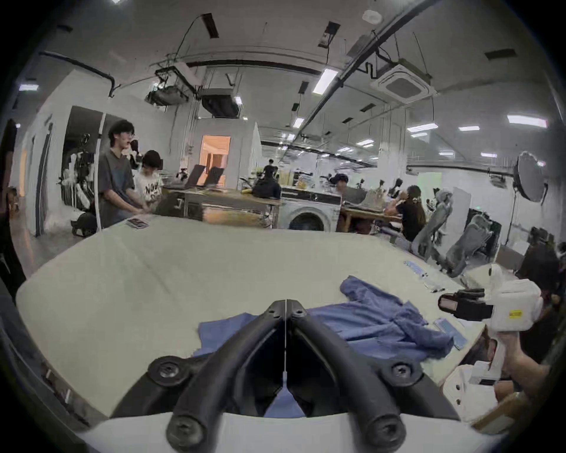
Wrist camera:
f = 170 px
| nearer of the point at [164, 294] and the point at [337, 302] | point at [164, 294] |
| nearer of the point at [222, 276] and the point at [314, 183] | point at [222, 276] |
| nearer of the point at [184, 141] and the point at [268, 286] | point at [268, 286] |
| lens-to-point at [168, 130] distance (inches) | 170.8 |
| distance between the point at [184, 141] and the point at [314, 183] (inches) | 218.9 |
